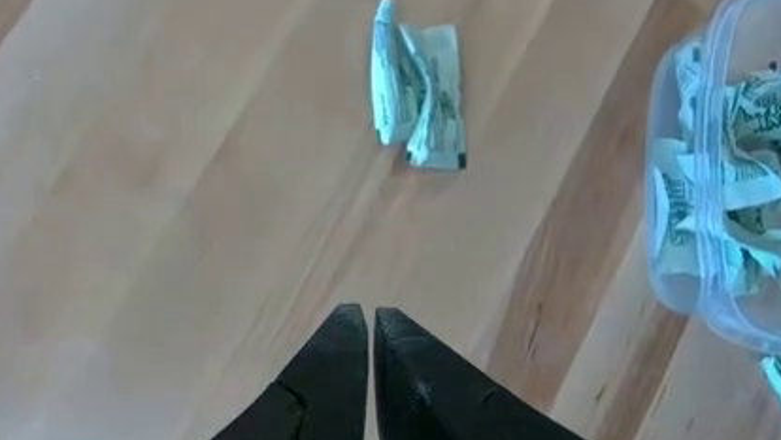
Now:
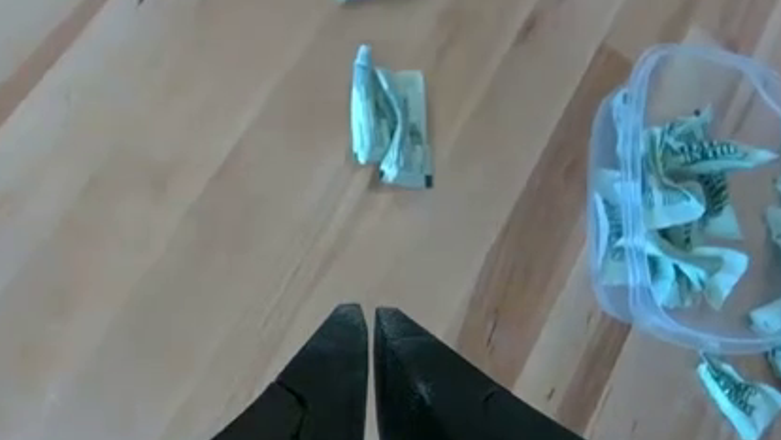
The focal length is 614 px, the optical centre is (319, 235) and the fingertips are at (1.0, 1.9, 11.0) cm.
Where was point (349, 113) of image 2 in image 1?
[368, 82]
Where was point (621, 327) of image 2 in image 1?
[677, 320]
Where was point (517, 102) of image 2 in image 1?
[565, 61]
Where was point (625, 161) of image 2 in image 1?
[690, 129]
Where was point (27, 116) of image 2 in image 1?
out of view
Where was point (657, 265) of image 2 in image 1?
[722, 249]
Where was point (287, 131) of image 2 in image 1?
[295, 105]
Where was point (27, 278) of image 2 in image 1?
out of view
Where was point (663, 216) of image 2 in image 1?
[735, 195]
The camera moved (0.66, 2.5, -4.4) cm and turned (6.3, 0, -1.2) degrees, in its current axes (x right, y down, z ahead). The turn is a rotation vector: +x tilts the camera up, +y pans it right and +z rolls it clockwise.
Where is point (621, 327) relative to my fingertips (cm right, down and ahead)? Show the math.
Same point in image 1: (677, 320)
Lens distortion: small
Corrected for the turn = (677, 320) rotated by (-6.3, 0, 1.2) degrees = (682, 398)
Parallax in y = 398 - 327 = 71 px
Pixels from centre = 398 - 235 = 163 px
Depth = (focal length * move down - pixels from centre * move ahead) / parallax = (614 * 2.5 - 163 * (-4.4)) / 71 = (1535 - (-717.2)) / 71 = 2252.2 / 71 = 31.7 cm
Right of the camera ~ 15.8 cm
Down from the camera ~ 4.8 cm
From the fingertips = (right, down, depth) - fingertips = (15.8, 4.8, 31.7) - (1.0, 1.9, 11.0) = (14.8, 2.9, 20.7) cm
Is that point where the fingertips would close? no
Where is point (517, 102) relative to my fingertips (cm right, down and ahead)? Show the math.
Same point in image 1: (565, 61)
Lens distortion: small
Corrected for the turn = (565, 61) rotated by (-6.3, 0, 1.2) degrees = (562, 137)
Parallax in x = 562 - 517 = 45 px
Pixels from centre = 562 - 319 = 243 px
Depth = (focal length * move right - pixels from centre * move ahead) / parallax = (614 * 0.66 - 243 * (-4.4)) / 45 = (405.24 - (-1069.2)) / 45 = 1474.44 / 45 = 32.8 cm
Right of the camera = (x - centre x) * depth / focal length = (517 - 319) * 32.8 / 614 = 10.6 cm
Down from the camera = (y - centre y) * depth / focal length = (102 - 235) * 32.8 / 614 = -7.1 cm
From the fingertips = (right, down, depth) - fingertips = (10.6, -7.1, 32.8) - (1.0, 1.9, 11.0) = (9.6, -9.0, 21.8) cm
Is that point where the fingertips would close? no
